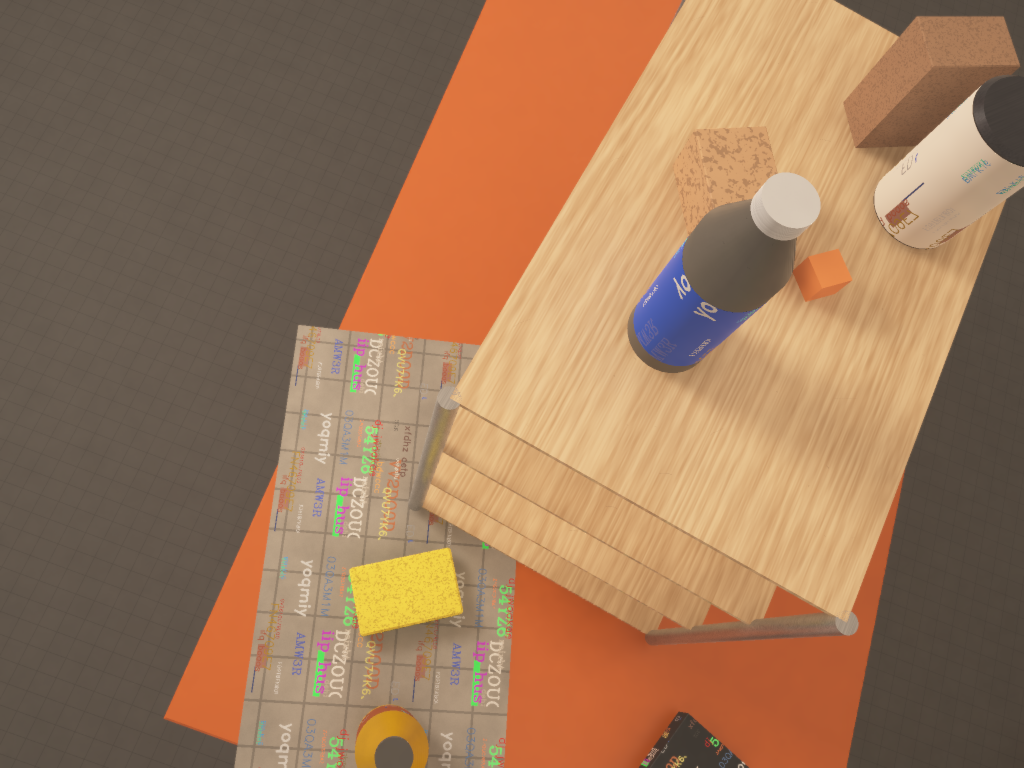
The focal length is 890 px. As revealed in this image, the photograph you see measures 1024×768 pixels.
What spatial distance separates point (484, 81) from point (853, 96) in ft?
1.827

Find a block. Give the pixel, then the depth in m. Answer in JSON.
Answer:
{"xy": [822, 275], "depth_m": 0.605}

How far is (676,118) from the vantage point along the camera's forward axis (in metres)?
0.654

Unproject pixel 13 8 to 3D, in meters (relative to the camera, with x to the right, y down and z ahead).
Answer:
(-1.051, -0.792, 1.878)

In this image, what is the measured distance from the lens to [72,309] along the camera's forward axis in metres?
1.710

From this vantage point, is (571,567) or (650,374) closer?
(650,374)

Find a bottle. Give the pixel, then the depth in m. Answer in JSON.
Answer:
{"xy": [390, 740], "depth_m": 0.697}

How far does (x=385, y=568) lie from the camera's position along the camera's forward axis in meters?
0.897

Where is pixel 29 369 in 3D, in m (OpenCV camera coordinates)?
(-0.902, -0.027, 1.665)

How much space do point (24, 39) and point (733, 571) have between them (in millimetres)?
1878

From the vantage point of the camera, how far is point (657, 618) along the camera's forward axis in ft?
3.098

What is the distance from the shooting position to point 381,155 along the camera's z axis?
1.911 m

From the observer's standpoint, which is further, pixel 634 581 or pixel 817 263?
pixel 634 581

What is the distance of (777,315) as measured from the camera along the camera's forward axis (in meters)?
0.618

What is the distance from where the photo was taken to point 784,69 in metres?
0.683

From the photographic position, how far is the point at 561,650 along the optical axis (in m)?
0.924

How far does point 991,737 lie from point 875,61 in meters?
1.555

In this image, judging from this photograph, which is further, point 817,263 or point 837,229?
point 837,229

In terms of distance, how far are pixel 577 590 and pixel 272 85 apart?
1430mm
